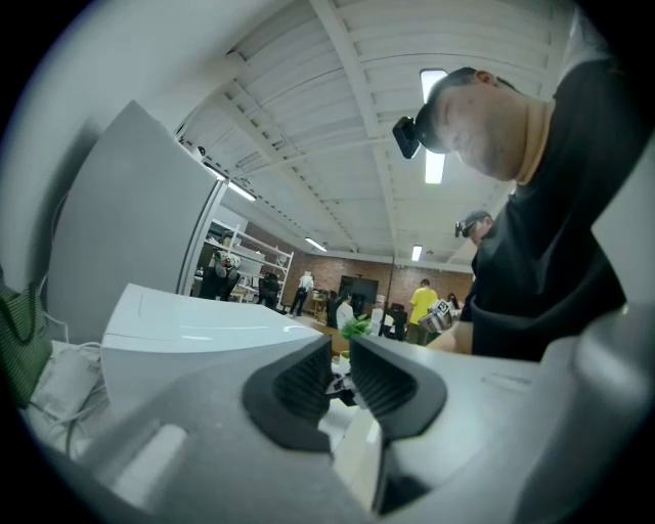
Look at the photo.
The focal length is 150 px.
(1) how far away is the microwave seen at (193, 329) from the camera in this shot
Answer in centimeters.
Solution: 21.2
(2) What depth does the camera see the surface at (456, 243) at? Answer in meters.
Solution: 3.261
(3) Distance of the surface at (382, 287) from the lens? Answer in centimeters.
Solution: 421.0
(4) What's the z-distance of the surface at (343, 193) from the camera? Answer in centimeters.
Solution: 278.3
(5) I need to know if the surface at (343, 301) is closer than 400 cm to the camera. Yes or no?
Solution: yes
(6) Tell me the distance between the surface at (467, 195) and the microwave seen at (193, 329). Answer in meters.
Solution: 3.050
